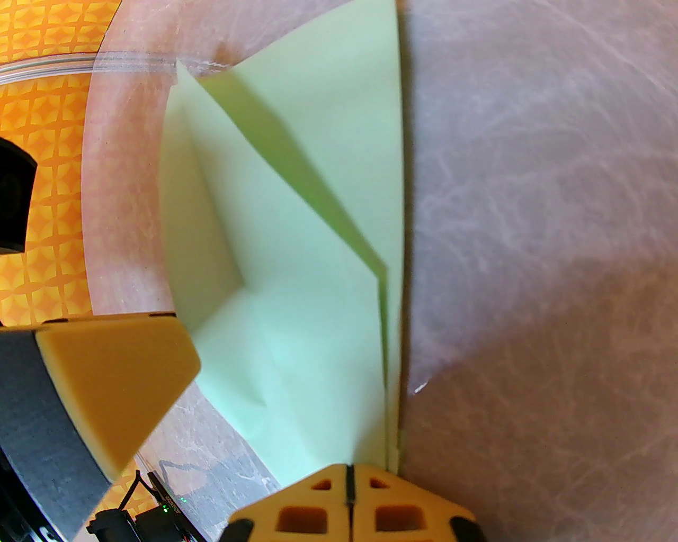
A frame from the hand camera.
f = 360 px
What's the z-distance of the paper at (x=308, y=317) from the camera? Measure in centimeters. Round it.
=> 8 cm
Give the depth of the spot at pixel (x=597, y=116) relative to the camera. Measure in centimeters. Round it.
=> 4 cm
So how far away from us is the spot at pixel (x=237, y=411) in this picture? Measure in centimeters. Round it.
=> 12 cm
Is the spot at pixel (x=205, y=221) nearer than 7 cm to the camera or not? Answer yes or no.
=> No
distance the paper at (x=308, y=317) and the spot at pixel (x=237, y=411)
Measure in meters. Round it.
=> 0.06 m
